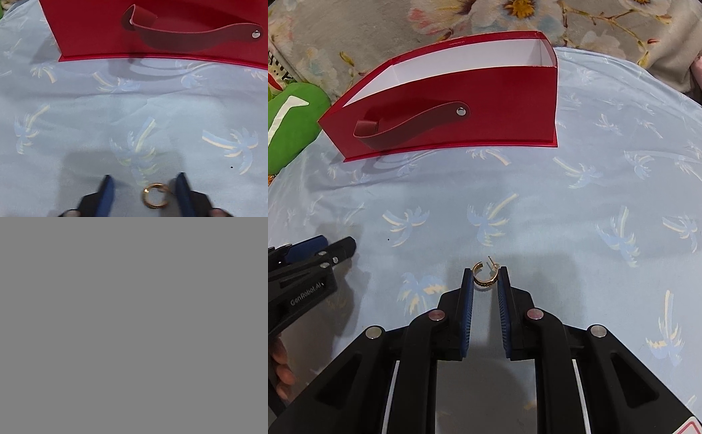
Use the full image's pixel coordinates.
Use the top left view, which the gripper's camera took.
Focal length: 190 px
Query: Looking at this photo, what's the depth of the open red box @ (174, 23)?
Result: 17.2 cm
Query: In this picture, how far from the camera is the point at (110, 10)?
Result: 16.6 cm
Query: Checking: how far is the pale blue palm-print cloth @ (51, 121) from my camera right now?
Result: 16.2 cm
Query: Along the viewing direction, how far away is the point at (181, 59)?
Result: 20.5 cm
Query: Depth ordering question: the point at (169, 126) in front of the point at (17, 102) relative to the camera? (yes/no)
Result: yes
